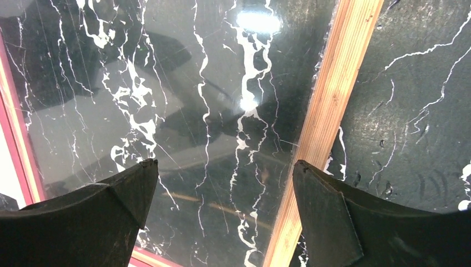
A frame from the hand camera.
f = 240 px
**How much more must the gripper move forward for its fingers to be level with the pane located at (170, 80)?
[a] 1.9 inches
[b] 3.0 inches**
b

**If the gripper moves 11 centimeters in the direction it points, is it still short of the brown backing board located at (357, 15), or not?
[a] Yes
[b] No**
b

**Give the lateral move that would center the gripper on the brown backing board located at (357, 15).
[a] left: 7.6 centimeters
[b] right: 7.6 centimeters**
b

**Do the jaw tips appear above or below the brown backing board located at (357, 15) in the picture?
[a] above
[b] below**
b

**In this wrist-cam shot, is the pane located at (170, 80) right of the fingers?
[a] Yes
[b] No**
b

